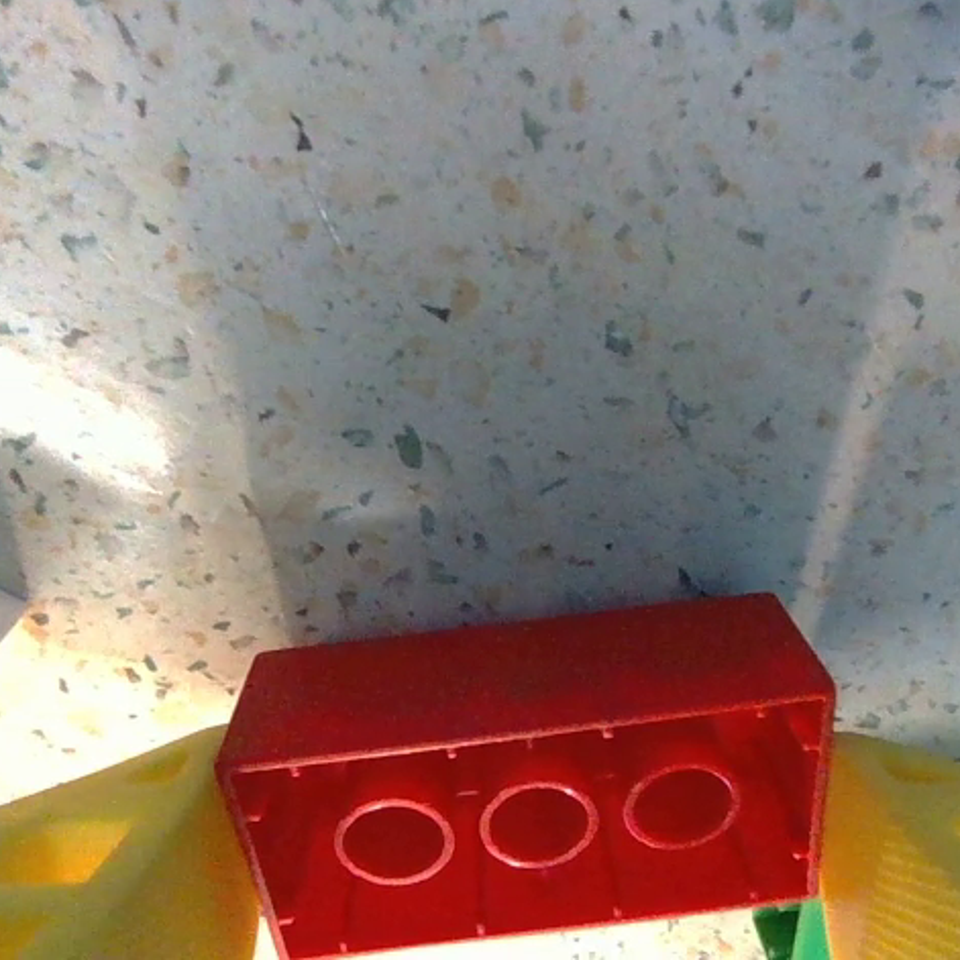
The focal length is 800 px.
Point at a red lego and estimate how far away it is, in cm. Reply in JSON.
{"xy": [620, 765], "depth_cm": 8.8}
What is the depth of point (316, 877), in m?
0.090
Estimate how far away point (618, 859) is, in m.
0.092
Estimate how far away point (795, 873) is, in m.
0.091
